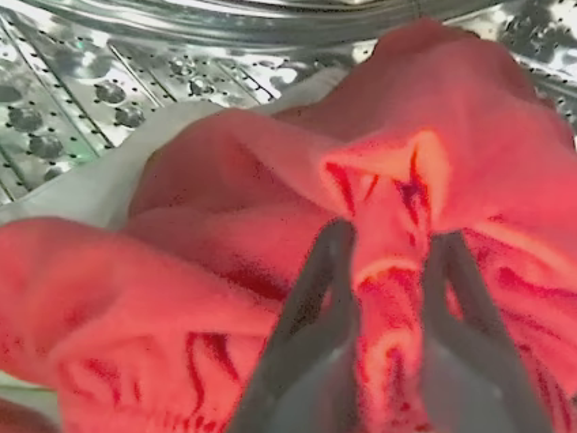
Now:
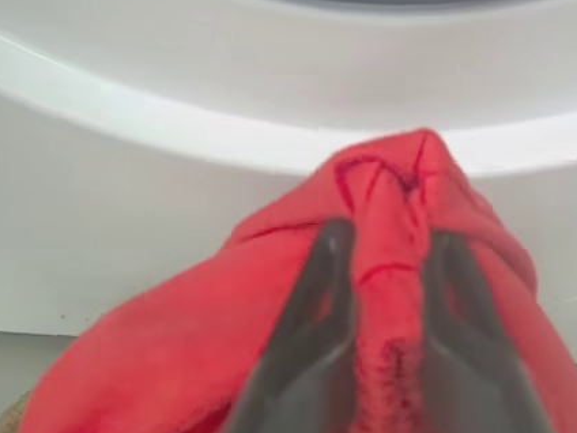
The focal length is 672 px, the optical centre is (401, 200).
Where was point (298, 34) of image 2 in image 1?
out of view
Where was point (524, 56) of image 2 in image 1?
out of view
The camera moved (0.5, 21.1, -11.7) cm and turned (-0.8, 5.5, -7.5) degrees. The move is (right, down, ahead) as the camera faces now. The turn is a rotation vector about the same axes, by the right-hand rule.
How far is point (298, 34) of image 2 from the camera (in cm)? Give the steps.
Match in image 1: out of view, so can't triangulate
Depth by eye: about 27.0 cm
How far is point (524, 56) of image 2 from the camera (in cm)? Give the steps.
Match in image 1: out of view, so can't triangulate
Depth by eye: about 28.0 cm
